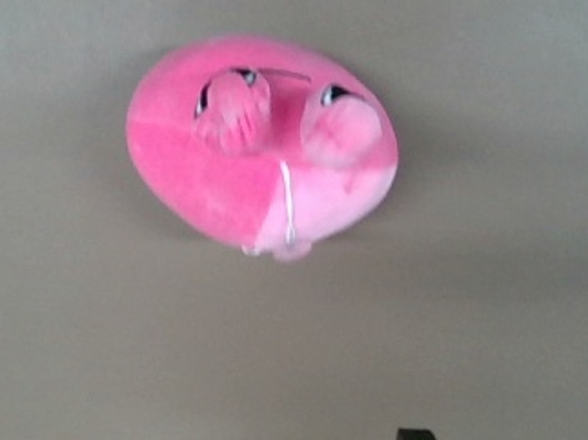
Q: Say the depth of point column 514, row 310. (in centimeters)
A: 61.0 cm
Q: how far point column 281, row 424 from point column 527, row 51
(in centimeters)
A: 37.0 cm
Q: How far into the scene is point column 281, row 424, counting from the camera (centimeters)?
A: 62.0 cm
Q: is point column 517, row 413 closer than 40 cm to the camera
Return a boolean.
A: false
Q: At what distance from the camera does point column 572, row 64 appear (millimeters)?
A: 570 mm
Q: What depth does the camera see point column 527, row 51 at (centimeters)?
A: 56.6 cm
